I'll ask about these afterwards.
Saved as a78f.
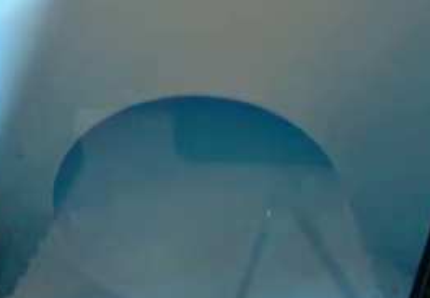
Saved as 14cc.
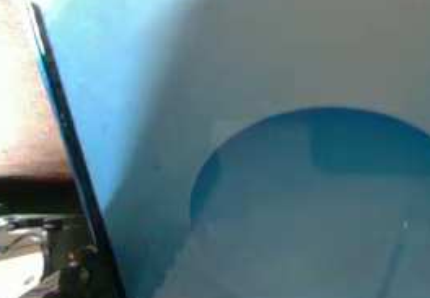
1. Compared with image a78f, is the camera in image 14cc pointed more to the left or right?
left
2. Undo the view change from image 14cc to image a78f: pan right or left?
left
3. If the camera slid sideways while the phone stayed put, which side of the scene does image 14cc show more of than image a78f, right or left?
left
